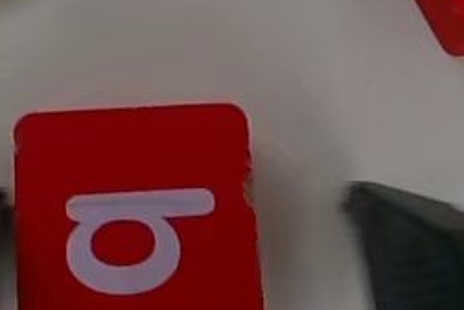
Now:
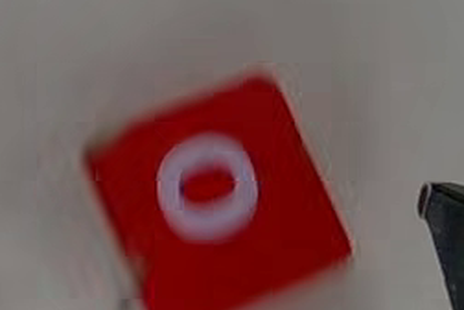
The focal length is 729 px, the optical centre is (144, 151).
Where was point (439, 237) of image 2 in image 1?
on the gripper
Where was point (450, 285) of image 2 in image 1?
on the gripper
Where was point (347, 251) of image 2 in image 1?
moved
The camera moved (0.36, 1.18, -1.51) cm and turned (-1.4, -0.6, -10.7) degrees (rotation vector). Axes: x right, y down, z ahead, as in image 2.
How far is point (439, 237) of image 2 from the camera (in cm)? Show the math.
Same point in image 1: it moves with the camera, so can't triangulate
Estimated depth ≈ 10.3 cm
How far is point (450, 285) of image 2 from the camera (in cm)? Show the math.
Same point in image 1: it moves with the camera, so can't triangulate
Estimated depth ≈ 9.9 cm
